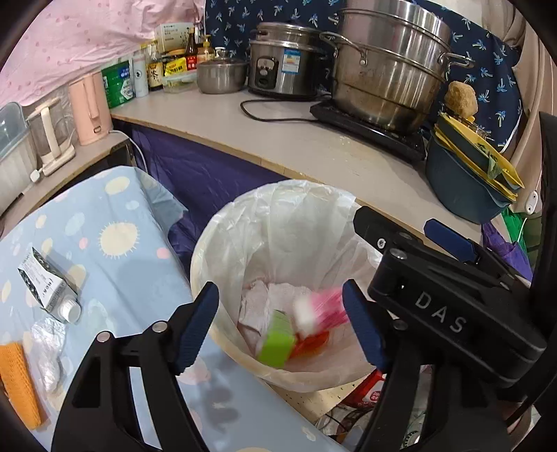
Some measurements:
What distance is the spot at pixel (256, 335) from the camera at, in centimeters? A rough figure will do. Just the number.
32
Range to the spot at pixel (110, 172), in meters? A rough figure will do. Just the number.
0.33
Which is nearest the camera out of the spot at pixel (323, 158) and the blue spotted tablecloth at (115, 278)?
blue spotted tablecloth at (115, 278)
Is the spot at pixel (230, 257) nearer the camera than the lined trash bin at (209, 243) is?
Nope
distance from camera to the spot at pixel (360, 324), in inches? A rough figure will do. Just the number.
3
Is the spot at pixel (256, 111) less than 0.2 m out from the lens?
Nope
